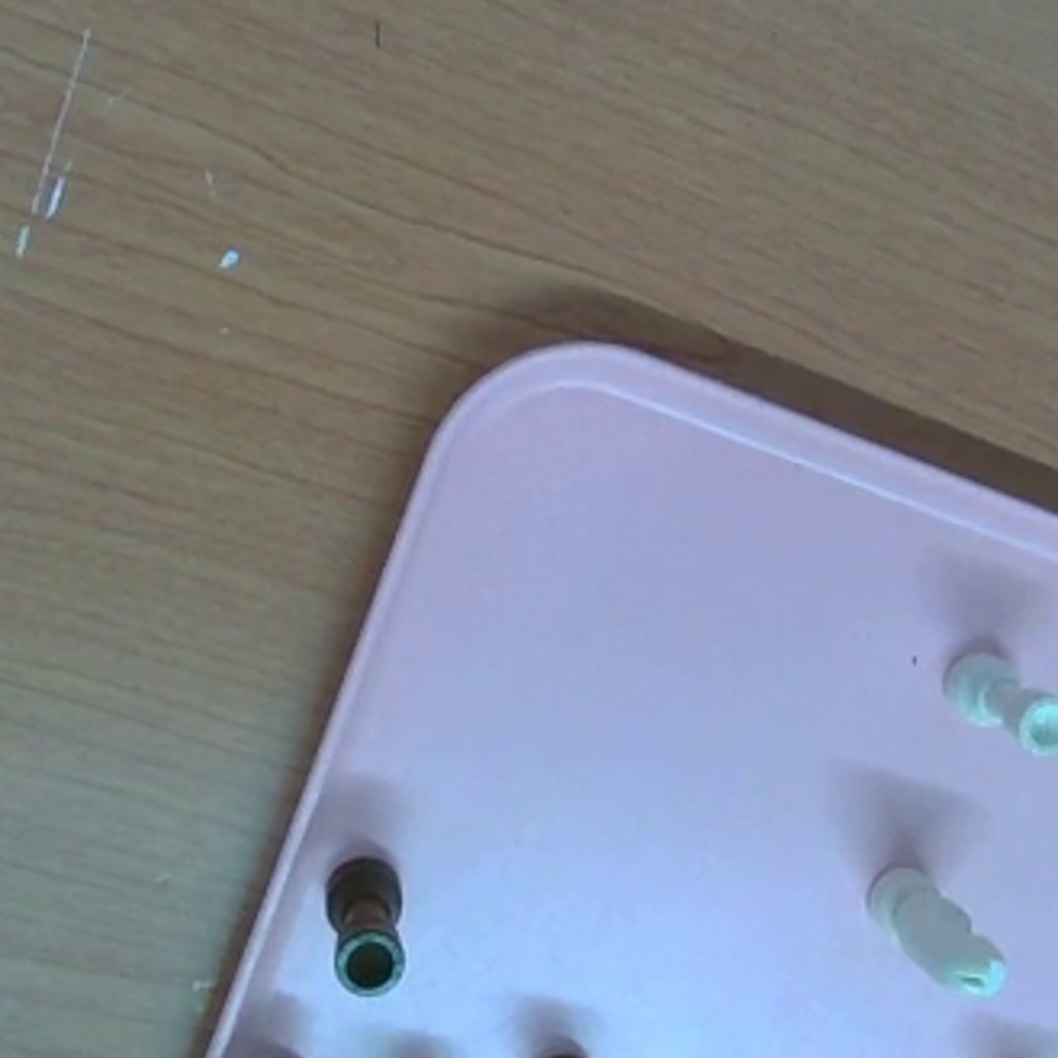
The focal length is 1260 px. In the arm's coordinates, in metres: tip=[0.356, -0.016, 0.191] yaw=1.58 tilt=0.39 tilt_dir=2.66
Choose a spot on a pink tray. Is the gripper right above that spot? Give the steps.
Pink tray: at (644, 725)
Going straight down, the gripper lands at: (407, 551)
Error right in the picture ≈ 0.054 m
Error up in the picture ≈ -0.042 m
Picture right, in the arm's axes = (cos(yaw), sin(yaw)) = (cos(1.58), sin(1.58)) = (-0.009, 1.000)
Picture up, in the arm's axes = (-sin(yaw), cos(yaw)) = (-1.000, -0.009)
Move = error right × picture right + error up × picture up = 0.054 × (-0.009, 1.000) + (-0.042) × (-1.000, -0.009) = (0.042, 0.054) m
Goal = tip + move = (0.356, -0.016) + (0.042, 0.054) = (0.398, 0.038) m
Length of the move = √(0.042² + 0.054²) = 0.068 m
Lined up (within 0.02 m)? 0.068 ≥ 0.02, so no
